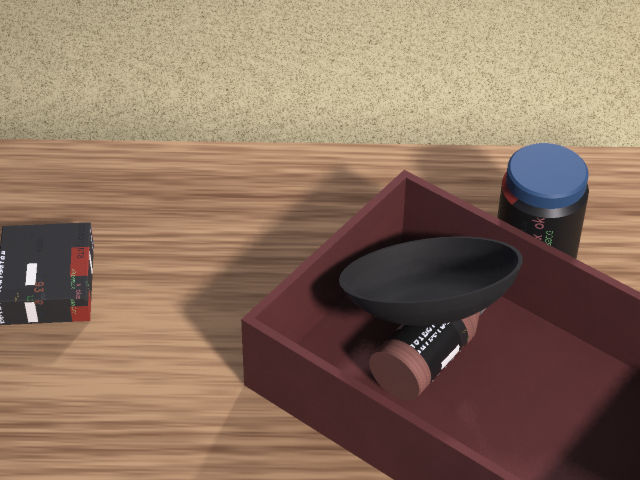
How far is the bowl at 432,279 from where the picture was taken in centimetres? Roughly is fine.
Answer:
114 cm
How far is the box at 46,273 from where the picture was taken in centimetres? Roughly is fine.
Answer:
116 cm
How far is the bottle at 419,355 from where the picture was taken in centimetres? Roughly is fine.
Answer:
109 cm
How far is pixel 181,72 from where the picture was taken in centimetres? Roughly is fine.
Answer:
242 cm
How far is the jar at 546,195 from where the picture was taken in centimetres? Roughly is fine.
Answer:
112 cm
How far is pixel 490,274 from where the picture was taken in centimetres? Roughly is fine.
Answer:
112 cm
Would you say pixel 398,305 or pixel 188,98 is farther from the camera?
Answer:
pixel 188,98
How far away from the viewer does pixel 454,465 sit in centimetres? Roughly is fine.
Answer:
100 cm
